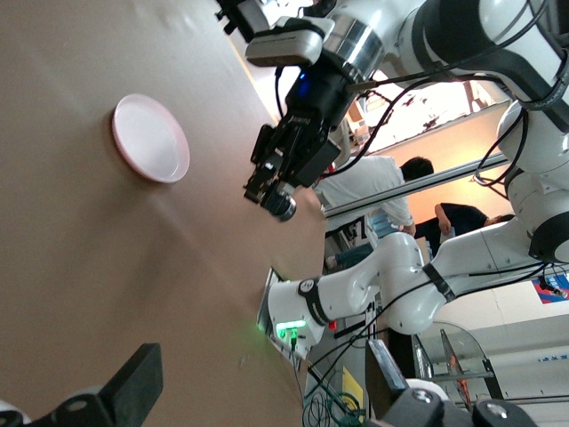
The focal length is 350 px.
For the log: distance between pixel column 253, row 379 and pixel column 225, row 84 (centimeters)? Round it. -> approximately 87 centimetres
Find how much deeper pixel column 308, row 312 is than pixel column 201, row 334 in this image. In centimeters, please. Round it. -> approximately 21 centimetres
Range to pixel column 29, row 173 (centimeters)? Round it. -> approximately 48 centimetres
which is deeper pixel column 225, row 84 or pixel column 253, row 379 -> pixel column 225, row 84
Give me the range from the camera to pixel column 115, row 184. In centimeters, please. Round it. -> approximately 60 centimetres
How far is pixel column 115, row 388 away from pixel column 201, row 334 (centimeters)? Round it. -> approximately 59 centimetres
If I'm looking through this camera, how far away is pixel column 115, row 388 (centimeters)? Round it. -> approximately 12 centimetres
